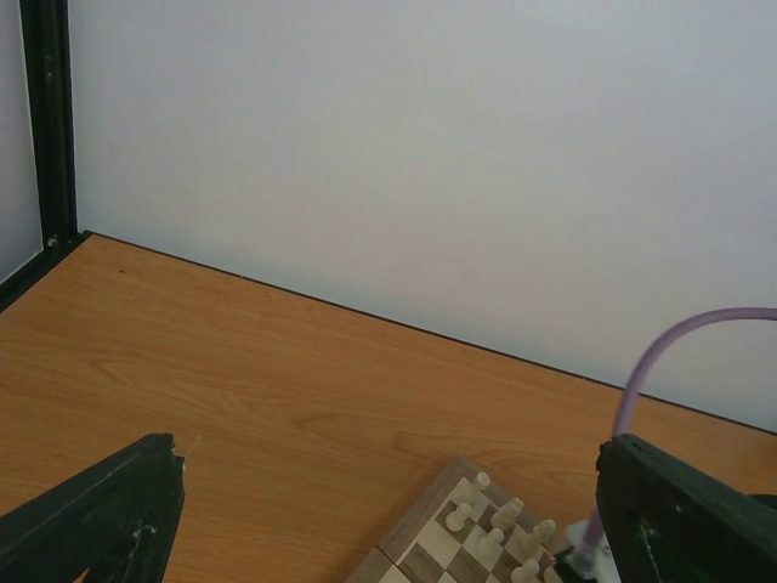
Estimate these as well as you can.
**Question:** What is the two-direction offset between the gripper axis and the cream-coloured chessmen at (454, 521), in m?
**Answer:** You'd move 0.058 meters to the right and 0.286 meters down.

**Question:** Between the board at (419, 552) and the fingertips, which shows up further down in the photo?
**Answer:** The board at (419, 552) is further down in the photo.

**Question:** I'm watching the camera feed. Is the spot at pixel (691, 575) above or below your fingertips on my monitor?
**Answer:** In the frame, the spot at pixel (691, 575) is below the fingertips.

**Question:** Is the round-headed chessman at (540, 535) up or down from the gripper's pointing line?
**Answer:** In the gripper's frame, pointing straight at the round-headed chessman at (540, 535) requires the gripper to move down.

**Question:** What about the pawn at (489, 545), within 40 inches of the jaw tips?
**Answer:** Yes

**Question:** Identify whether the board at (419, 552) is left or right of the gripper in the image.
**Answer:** Right, no doubt.

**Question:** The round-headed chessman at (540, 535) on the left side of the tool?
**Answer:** No

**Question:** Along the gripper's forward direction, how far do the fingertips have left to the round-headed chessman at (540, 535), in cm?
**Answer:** That'd be 21.5 centimeters.

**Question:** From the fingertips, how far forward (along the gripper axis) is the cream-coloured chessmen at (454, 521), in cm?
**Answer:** I'd say 22.3 centimeters.

